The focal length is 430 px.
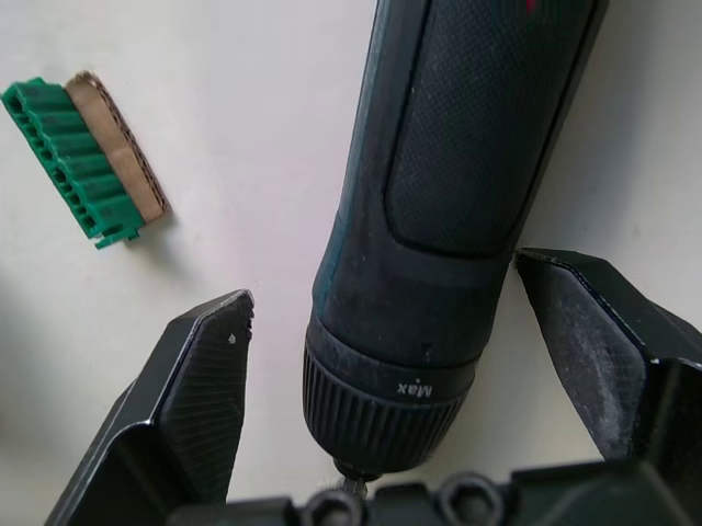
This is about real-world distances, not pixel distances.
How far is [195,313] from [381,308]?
37mm

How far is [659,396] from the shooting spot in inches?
2.38

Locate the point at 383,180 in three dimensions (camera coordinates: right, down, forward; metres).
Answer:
(0.006, -0.014, 0.075)

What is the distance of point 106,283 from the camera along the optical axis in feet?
0.484

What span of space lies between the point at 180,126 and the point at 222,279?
1.81 inches

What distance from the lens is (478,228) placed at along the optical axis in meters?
0.079

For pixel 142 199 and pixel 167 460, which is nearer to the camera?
pixel 167 460

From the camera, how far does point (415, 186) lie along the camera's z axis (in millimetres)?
77

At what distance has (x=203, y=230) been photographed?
5.01 inches

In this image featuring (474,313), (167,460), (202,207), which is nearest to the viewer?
(167,460)

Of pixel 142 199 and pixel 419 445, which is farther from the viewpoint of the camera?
pixel 142 199

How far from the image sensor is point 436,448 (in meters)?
0.105

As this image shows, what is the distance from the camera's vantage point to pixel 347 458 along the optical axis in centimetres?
10.1

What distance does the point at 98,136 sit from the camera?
0.404 ft

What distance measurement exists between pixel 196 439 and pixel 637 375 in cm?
6.9

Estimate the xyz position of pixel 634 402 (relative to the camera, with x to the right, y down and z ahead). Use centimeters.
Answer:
(4.2, 2.1, 6.3)

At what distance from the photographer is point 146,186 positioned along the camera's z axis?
0.125 m

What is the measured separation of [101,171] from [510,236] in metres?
0.113

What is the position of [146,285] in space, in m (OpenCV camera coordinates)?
(-0.069, 0.008, 0.142)

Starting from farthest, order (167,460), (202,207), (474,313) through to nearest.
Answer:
1. (202,207)
2. (474,313)
3. (167,460)

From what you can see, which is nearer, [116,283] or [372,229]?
[372,229]

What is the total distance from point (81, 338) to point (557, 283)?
166 mm
